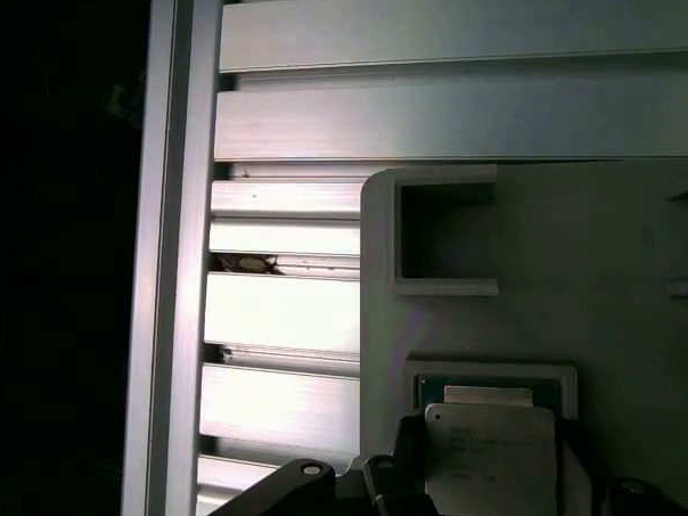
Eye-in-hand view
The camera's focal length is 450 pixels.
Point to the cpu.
x=492, y=463

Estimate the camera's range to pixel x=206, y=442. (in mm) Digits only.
194

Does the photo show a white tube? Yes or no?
no

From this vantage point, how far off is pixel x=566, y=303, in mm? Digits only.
156

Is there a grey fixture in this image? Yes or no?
yes

